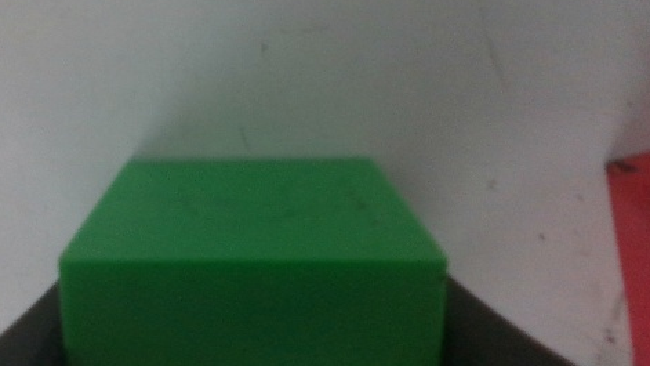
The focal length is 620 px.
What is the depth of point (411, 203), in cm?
12.8
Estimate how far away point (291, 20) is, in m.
0.120
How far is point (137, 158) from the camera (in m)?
0.128
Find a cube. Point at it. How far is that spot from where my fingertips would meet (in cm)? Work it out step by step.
Where the fingertips would meet: pixel (252, 295), depth ≈ 11.9 cm
Cube: pixel (251, 270), depth ≈ 8.5 cm
Ahead = object depth - fingertip depth = 8.5 - 11.9 = -3.4 cm
Right of the fingertips ≈ -0.1 cm
Down from the fingertips ≈ -1.2 cm
Distance = √(ahead² + right² + down²) = √((-3.4)² + (-0.1)² + (-1.2)²) = 3.6 cm
